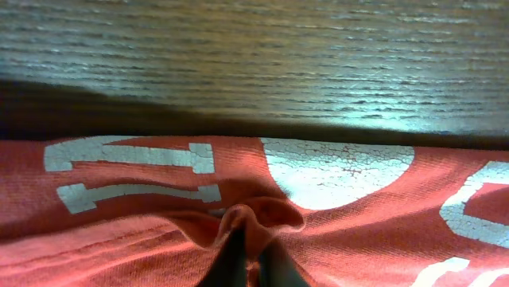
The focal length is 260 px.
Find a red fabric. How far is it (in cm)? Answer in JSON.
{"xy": [141, 241], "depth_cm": 8.9}
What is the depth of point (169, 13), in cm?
5.8
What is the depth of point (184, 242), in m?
0.09
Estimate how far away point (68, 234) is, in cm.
8.3
